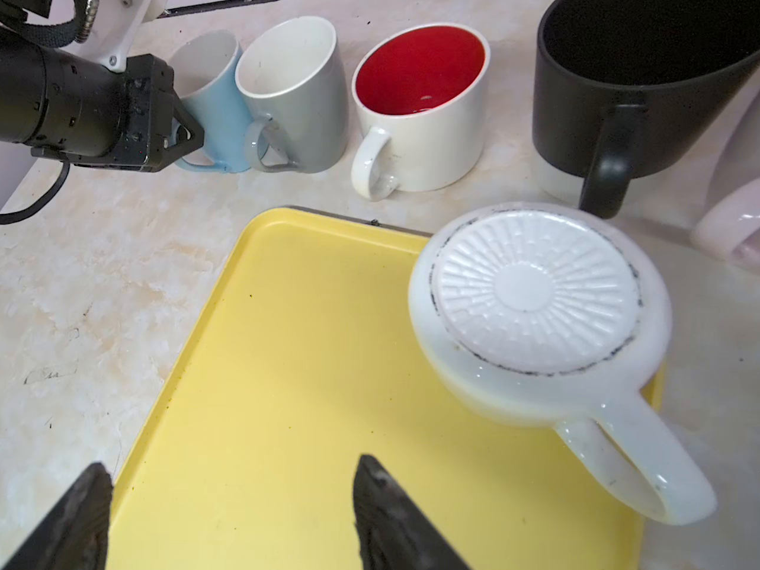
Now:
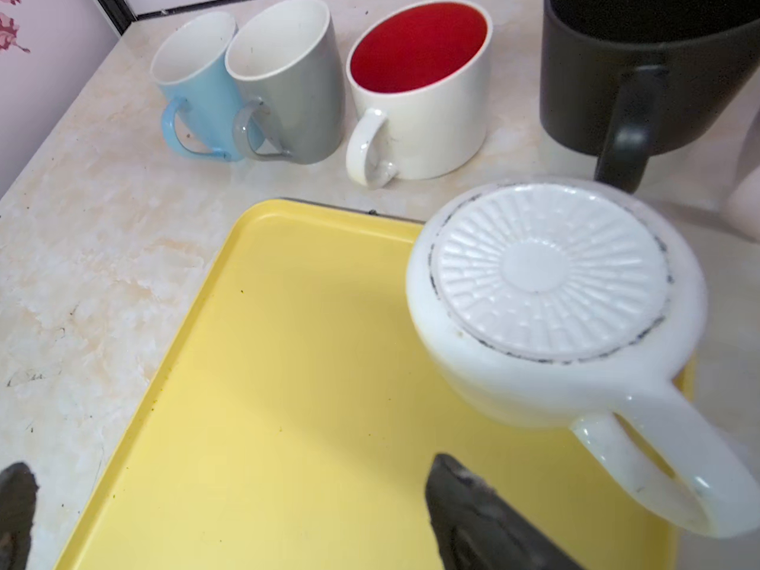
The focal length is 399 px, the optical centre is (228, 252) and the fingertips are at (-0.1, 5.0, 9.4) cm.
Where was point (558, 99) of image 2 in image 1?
[548, 126]
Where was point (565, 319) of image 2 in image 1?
[549, 335]
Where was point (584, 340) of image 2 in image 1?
[565, 355]
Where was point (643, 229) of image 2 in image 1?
[618, 256]
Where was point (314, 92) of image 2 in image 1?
[320, 107]
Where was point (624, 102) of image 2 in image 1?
[607, 135]
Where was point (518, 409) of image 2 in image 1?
[508, 413]
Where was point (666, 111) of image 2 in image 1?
[644, 143]
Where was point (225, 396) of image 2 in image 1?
[237, 395]
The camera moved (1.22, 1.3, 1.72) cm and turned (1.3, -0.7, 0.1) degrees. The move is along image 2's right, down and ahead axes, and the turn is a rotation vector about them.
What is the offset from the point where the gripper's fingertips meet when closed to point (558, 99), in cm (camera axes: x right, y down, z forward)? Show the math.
Match in image 1: (548, 126)
Lens distortion: small
Corrected for the turn = (548, 126) rotated by (-1.3, 0.7, -0.1) degrees = (554, 134)
Disparity in y = 134 - 99 = 35 px
Pixels from centre = 134 - 252 = -118 px
Depth = (focal length * move down - pixels from centre * move ahead) / disparity = (399 * 1.3 - (-118) * 1.72) / 35 = (518.7 - (-202.96)) / 35 = 721.66 / 35 = 20.6 cm
Right of the camera ≈ 17.1 cm
Down from the camera ≈ -7.4 cm
From the fingertips = (right, down, depth) - fingertips = (17.1, -7.4, 20.6) - (-0.1, 5.0, 9.4) = (17.2, -12.4, 11.2) cm
If I closed now, would that point be between the fingertips? no
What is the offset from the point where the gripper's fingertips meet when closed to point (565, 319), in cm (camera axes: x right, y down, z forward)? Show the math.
Match in image 1: (549, 335)
Lens distortion: small
Corrected for the turn = (549, 335) rotated by (-1.3, 0.7, -0.1) degrees = (559, 345)
Disparity in y = 345 - 319 = 26 px
Pixels from centre = 345 - 252 = 93 px
Depth = (focal length * move down - pixels from centre * move ahead) / disparity = (399 * 1.3 - 93 * 1.72) / 26 = (518.7 - 159.96) / 26 = 358.74 / 26 = 13.8 cm
Right of the camera = (x - centre x) * depth / focal length = (565 - 228) * 13.8 / 399 = 11.7 cm
Down from the camera = (y - centre y) * depth / focal length = (319 - 252) * 13.8 / 399 = 2.3 cm
From the fingertips = (right, down, depth) - fingertips = (11.7, 2.3, 13.8) - (-0.1, 5.0, 9.4) = (11.8, -2.7, 4.4) cm
If I closed now, would that point be between the fingertips? no
